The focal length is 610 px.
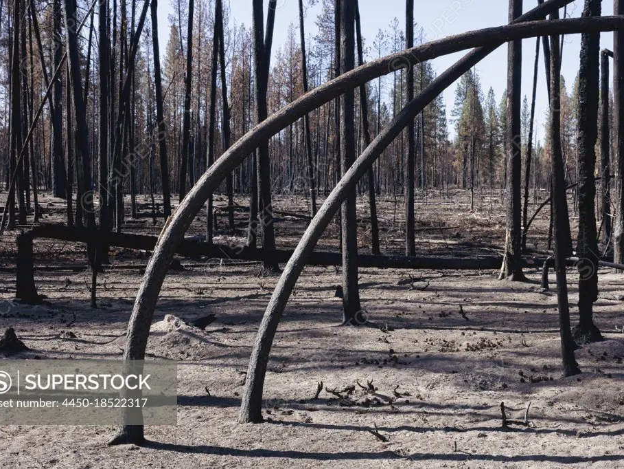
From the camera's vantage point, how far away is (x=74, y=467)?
4.20 m

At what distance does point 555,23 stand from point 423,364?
3.86m

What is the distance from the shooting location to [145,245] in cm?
1092

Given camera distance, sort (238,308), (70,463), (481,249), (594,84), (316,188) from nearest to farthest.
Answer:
(70,463) → (594,84) → (238,308) → (481,249) → (316,188)

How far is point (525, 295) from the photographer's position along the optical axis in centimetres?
1083

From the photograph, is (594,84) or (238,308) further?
(238,308)

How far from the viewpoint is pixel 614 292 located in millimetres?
10601

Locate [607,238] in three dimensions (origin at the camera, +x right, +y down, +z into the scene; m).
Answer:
(7.20, 0.11, 14.57)

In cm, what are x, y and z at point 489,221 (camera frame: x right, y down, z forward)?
(771, -58, 2619)

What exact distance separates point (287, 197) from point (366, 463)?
1491 inches

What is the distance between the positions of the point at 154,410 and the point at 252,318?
3.87m

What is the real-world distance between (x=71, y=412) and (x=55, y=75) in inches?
173

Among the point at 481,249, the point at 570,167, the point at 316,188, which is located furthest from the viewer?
the point at 570,167

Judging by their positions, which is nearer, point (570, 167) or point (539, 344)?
point (539, 344)

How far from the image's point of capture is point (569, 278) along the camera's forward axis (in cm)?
1301

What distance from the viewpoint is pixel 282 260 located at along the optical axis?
40.2ft

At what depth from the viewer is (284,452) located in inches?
180

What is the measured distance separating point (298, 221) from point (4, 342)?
58.8 ft

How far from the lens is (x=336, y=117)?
2208 cm

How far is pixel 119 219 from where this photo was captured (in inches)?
703

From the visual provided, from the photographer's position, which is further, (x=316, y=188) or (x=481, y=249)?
(x=316, y=188)

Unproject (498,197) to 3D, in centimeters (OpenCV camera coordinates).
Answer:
(1396, -281, 4513)

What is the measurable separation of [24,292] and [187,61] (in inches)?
335
